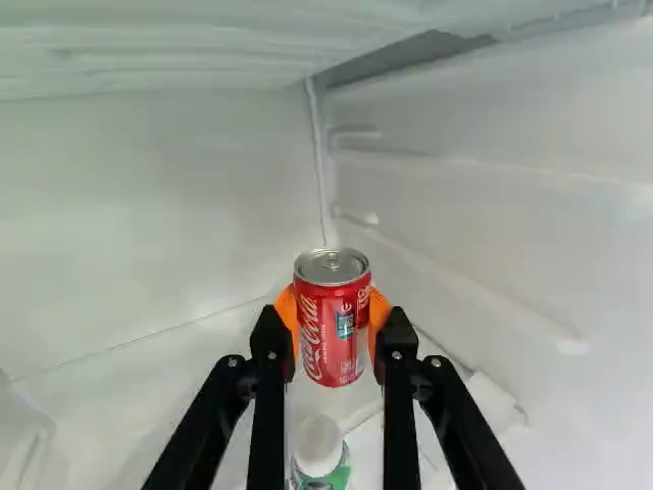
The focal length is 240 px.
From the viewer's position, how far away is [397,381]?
0.113m

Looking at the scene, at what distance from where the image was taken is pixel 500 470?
7.9cm

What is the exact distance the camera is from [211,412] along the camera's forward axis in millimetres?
98

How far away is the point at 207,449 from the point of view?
0.301ft

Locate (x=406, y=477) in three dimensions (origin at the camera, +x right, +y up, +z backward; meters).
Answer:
(0.022, -0.071, -0.078)

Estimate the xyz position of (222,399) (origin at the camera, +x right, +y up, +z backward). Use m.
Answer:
(-0.050, -0.063, -0.106)

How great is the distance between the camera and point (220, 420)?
0.332 feet

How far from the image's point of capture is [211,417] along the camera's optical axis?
0.097 m

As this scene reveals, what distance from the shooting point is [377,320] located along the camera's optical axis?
0.160 m

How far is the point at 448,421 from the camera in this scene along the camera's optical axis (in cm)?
10.2

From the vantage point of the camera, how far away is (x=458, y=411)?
0.324ft
